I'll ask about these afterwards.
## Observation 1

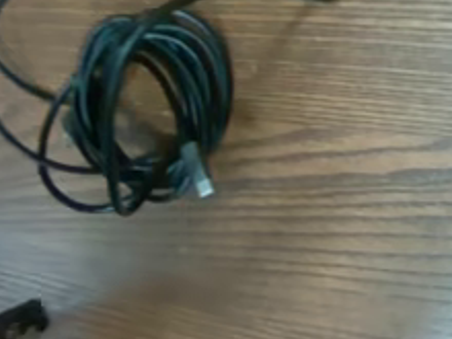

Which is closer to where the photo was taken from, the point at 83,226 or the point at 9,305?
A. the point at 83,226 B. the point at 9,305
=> A
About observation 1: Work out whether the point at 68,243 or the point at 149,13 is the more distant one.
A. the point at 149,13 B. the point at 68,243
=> B
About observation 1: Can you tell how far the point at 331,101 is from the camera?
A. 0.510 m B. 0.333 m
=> B
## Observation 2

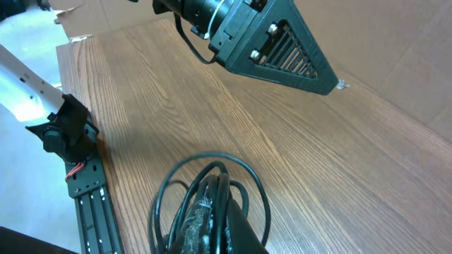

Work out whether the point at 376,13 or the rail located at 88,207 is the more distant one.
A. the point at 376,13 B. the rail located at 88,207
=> A
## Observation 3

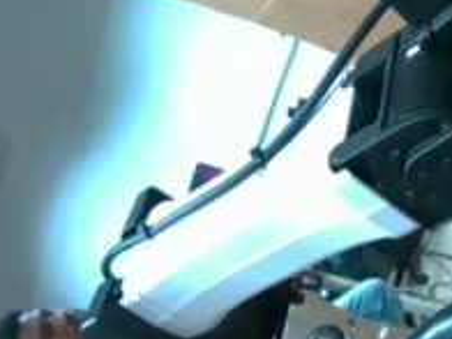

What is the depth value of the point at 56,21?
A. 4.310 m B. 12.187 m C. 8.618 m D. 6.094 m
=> A
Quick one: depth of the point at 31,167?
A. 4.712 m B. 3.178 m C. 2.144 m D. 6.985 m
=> A
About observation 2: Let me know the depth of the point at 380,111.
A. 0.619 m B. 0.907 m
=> A
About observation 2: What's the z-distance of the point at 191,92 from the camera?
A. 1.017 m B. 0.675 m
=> B
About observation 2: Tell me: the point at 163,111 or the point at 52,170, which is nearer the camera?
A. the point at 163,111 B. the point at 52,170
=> A
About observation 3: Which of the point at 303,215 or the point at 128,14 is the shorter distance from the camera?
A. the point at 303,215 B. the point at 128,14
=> A
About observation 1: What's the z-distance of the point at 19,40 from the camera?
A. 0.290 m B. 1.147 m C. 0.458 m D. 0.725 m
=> C
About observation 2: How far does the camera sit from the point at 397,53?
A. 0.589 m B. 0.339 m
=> A
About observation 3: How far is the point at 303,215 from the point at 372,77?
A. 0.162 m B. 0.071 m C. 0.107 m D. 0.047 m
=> B
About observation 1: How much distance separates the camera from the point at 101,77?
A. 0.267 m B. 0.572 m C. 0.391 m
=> C
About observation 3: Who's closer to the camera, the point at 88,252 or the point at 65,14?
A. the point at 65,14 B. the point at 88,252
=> A
